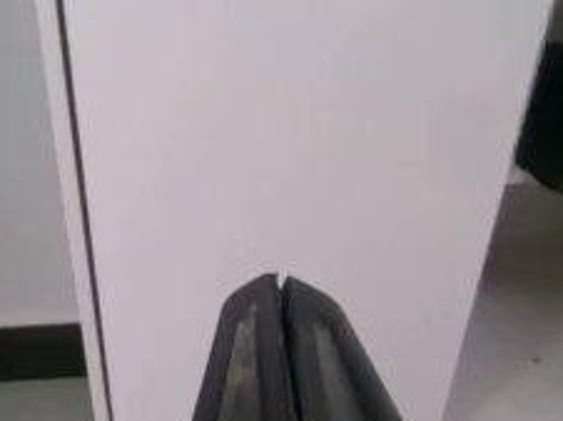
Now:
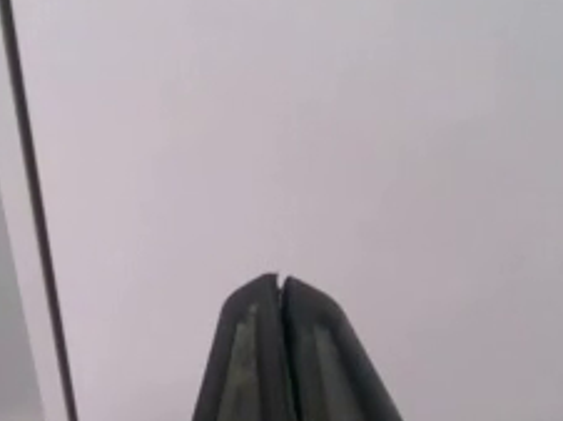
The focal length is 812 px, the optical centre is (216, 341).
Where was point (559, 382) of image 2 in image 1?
[456, 206]
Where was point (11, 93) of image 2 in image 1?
out of view
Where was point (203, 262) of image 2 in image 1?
[180, 93]
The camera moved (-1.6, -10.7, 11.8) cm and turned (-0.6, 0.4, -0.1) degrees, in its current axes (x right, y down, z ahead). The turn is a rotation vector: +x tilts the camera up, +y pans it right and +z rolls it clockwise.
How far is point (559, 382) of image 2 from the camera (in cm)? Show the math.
In image 1: (456, 206)
Lens distortion: small
Corrected for the turn = (456, 206) rotated by (0.6, -0.4, 0.1) degrees = (451, 198)
Parallax in y = 198 - 382 = -184 px
Pixels from centre = 198 - 341 = -143 px
Depth = (focal length × move down - pixels from centre × move ahead) / parallax = (812 × (-10.7) - (-143) × 11.8) / (-184) = (-8688.4 - (-1687.4)) / (-184) = -7001 / (-184) = 38.0 cm
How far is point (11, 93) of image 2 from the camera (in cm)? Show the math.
In image 1: out of view, so can't triangulate
Estimated depth ≈ 26.2 cm
